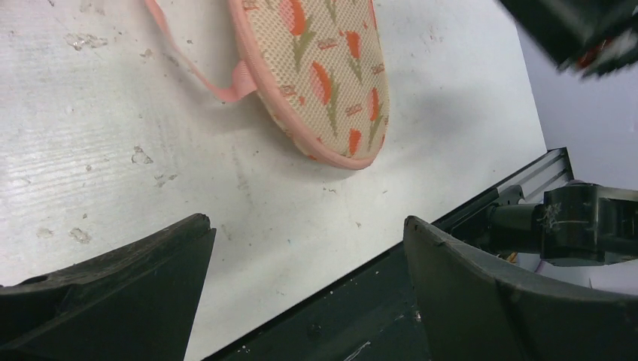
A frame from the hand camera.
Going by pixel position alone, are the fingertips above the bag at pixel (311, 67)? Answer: No.
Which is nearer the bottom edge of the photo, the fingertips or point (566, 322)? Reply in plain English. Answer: Point (566, 322) is nearer the bottom of the photo than the fingertips.
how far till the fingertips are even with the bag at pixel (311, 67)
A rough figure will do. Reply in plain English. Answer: The bag at pixel (311, 67) lies ahead of the gripper tips, along the gripper axis, by 12 centimeters.
